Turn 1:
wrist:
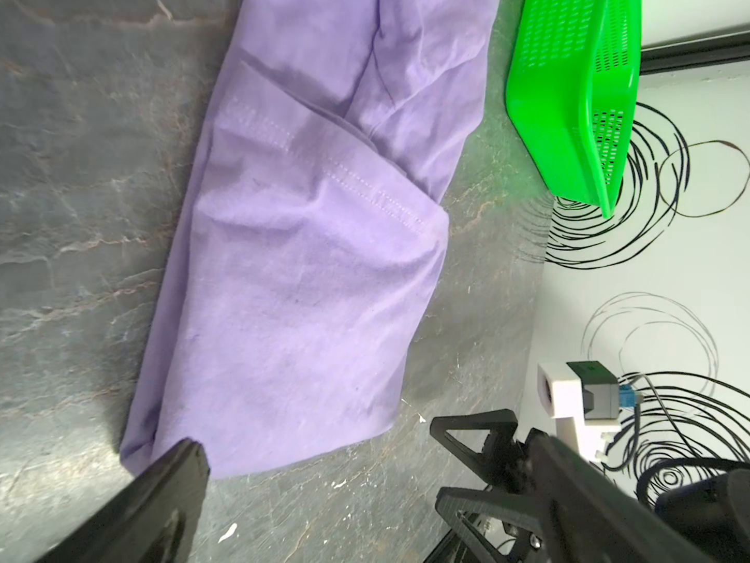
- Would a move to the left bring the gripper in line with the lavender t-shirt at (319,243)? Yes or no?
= yes
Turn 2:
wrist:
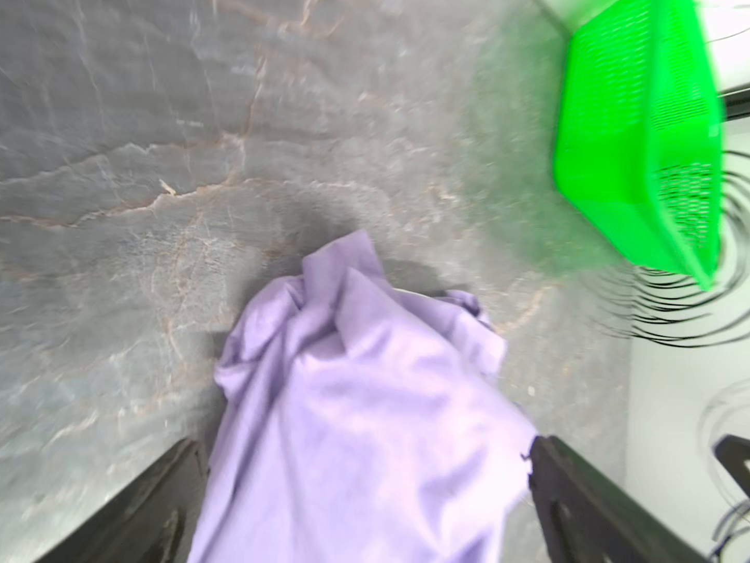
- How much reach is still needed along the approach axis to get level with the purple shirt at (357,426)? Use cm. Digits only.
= 6.0
